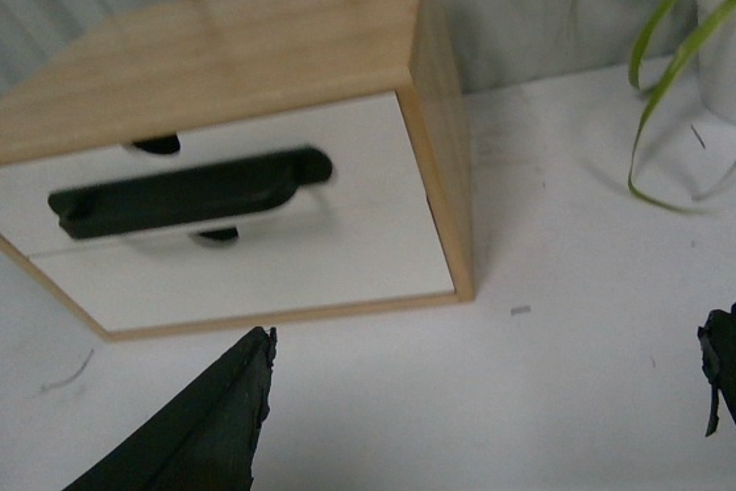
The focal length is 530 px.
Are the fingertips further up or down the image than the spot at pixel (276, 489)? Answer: up
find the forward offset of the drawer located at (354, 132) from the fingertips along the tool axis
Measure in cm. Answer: 21.8
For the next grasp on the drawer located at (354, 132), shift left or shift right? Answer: left
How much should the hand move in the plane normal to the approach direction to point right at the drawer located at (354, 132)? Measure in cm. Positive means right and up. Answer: (-4.9, -4.6)
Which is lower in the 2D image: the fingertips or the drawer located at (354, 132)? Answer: the fingertips
